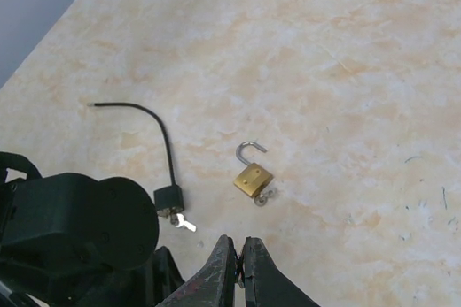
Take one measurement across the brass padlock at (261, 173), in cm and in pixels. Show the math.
Physical span ≈ 3.8 cm
Endpoints: (241, 172), (273, 174)
Span in pixels = √((273 - 241)² + (174 - 172)²) = 32 px
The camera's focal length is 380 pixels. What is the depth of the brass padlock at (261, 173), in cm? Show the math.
Distance from the camera = focal length · physical span / span in pixels = 380 · 3.8 / 32 = 45.1 cm
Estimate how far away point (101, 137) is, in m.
0.56
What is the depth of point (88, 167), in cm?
54.6
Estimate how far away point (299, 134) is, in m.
0.48
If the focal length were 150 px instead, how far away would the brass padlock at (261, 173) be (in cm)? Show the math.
Distance from the camera = focal length · physical span / span in pixels = 150 · 3.8 / 32 = 17.8 cm
